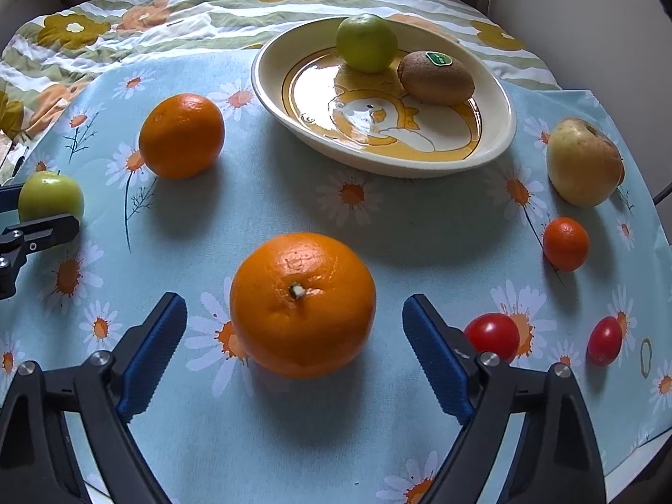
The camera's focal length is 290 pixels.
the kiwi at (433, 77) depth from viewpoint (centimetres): 17.4
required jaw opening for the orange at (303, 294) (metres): 0.055
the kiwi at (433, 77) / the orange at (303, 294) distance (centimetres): 17.7
